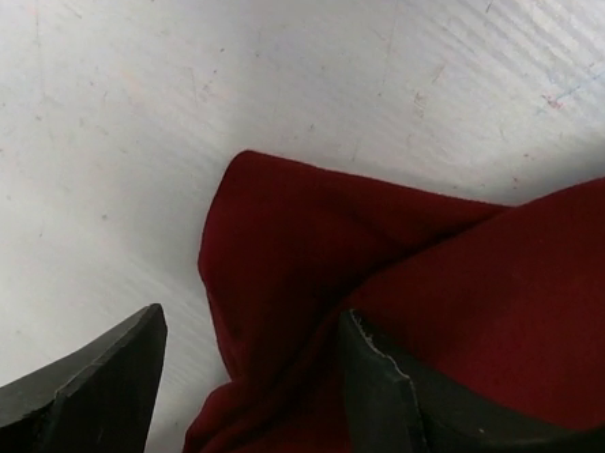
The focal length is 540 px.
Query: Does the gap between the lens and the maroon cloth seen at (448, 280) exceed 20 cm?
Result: no
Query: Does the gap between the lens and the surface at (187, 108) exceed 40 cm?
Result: no
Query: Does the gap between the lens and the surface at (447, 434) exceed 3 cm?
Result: yes
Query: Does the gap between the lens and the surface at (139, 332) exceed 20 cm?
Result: no
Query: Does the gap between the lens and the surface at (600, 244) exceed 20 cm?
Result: no
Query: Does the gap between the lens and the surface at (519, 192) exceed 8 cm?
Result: yes
